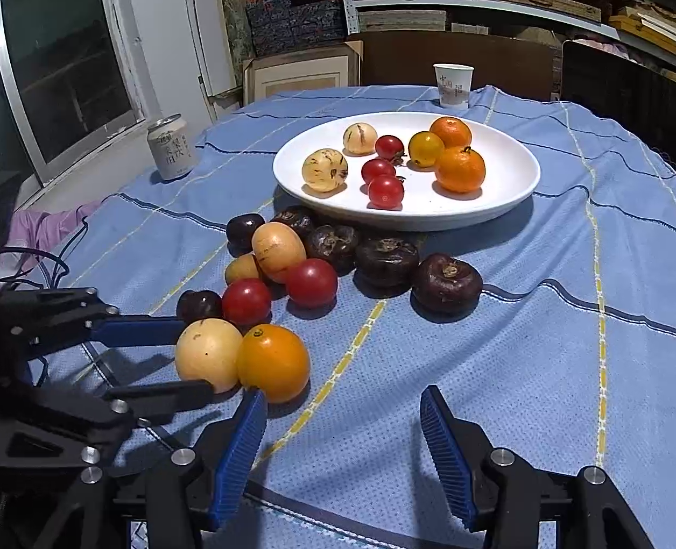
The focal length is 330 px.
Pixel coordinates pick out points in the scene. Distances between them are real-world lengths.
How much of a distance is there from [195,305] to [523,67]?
4.786 ft

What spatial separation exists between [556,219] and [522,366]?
159mm

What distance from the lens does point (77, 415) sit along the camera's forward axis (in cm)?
9.1

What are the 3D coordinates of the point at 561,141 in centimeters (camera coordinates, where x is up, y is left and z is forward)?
(21.9, -34.4, 40.2)

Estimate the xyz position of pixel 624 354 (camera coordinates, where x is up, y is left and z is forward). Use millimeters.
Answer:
(-44, -179, 144)

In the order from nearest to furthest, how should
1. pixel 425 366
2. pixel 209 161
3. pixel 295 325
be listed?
pixel 425 366 < pixel 295 325 < pixel 209 161

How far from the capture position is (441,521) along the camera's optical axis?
102 mm

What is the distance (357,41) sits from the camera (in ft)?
4.012

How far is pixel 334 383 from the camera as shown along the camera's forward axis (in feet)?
0.547

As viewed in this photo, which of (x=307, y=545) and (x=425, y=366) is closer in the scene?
(x=307, y=545)

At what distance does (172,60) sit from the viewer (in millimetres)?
1175

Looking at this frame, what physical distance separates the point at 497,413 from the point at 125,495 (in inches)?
6.13

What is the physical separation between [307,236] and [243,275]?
0.186 feet

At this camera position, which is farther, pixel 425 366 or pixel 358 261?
pixel 358 261

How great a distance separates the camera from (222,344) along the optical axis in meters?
0.160

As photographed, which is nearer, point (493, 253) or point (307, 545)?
point (307, 545)

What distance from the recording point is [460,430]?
0.086 m

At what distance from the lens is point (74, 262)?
1.043 feet

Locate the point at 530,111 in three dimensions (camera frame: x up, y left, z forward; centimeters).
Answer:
(33.7, -37.6, 52.1)

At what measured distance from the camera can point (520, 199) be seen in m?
0.217

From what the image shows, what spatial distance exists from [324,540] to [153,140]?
0.493 metres

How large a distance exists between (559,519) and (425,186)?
0.923 feet

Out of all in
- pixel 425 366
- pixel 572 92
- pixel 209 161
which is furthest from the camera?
pixel 572 92
